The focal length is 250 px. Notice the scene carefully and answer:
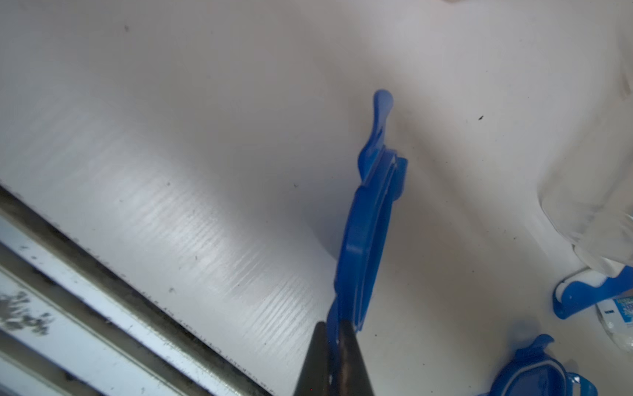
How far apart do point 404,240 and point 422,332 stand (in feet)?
0.23

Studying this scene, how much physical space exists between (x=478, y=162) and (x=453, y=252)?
2.80 inches

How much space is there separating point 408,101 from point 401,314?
0.15 meters

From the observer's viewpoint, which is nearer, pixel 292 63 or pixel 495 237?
pixel 292 63

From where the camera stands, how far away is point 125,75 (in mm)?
142

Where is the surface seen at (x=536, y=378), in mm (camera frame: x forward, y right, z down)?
(212, 197, 151)

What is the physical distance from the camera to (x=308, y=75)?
162 millimetres

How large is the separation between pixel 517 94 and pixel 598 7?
0.415 feet

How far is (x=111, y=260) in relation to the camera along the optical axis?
0.478 ft

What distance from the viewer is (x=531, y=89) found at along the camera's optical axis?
0.20 metres

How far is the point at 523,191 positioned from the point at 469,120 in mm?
80

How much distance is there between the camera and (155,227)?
14.9 cm

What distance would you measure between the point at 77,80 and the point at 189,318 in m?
0.14

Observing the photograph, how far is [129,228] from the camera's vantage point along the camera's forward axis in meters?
0.15

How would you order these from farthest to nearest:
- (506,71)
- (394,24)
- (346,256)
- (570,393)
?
(570,393)
(506,71)
(394,24)
(346,256)

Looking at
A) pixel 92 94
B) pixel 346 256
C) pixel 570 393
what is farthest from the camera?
pixel 570 393

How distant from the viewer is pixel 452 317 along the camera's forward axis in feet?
0.64

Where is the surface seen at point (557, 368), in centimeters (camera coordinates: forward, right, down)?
(21.2, 21.7, 14.3)

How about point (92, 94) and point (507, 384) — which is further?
point (507, 384)

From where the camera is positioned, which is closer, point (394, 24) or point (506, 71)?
point (394, 24)

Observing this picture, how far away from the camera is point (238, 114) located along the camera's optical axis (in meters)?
0.15

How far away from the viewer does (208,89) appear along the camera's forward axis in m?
0.15

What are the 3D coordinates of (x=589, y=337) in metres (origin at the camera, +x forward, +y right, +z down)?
(0.231, 0.271, 0.129)
